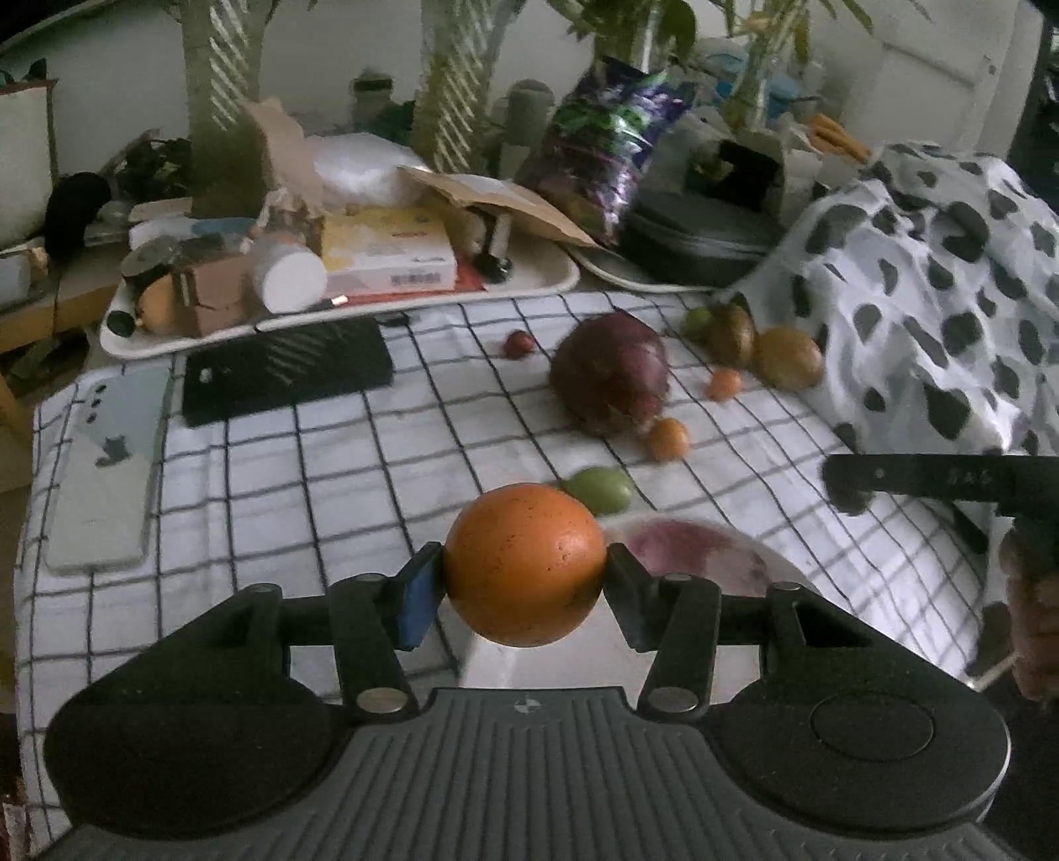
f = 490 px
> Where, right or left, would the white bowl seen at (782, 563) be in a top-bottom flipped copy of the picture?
Right
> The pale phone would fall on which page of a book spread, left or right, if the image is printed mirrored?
Right
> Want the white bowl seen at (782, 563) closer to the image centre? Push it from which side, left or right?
Right
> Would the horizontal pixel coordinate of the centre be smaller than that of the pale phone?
No
